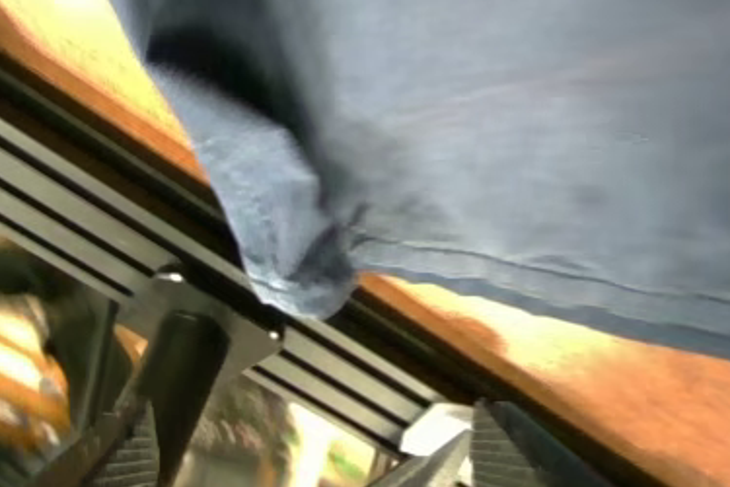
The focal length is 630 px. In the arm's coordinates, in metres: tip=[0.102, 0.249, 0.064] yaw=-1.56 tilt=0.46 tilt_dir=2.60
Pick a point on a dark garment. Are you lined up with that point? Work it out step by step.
Dark garment: at (553, 74)
Where the gripper would land: (416, 103)
Offset right in the picture: about 0.028 m
Offset up in the picture: about 0.013 m
Picture right, in the arm's axes = (cos(yaw), sin(yaw)) = (cos(-1.56), sin(-1.56)) = (0.011, -1.000)
Picture up, in the arm's axes = (-sin(yaw), cos(yaw)) = (1.000, 0.011)
Move = offset right * picture right + offset up * picture up = 0.028 * (0.011, -1.000) + 0.013 * (1.000, 0.011) = (0.013, -0.028) m
Target = tip + move = (0.102, 0.249) + (0.013, -0.028) = (0.115, 0.221) m
Length of the move = sqrt(0.013^2 + (-0.028)^2) = 0.031 m
Lined up (within 0.02 m)? 0.031 >= 0.02, so no
